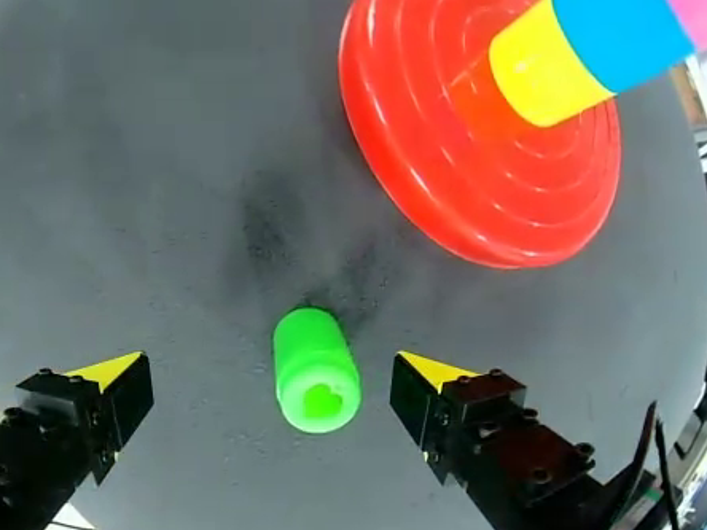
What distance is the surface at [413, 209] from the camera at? Estimated at 13.0 cm.
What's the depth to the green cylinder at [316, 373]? Approximately 8.3 cm.
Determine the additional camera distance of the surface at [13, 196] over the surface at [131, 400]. The gap is 2.1 cm.
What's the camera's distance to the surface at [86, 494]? Roughly 12.2 cm.
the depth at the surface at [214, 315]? 12.8 cm from the camera.
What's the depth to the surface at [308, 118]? 12.7 cm from the camera.
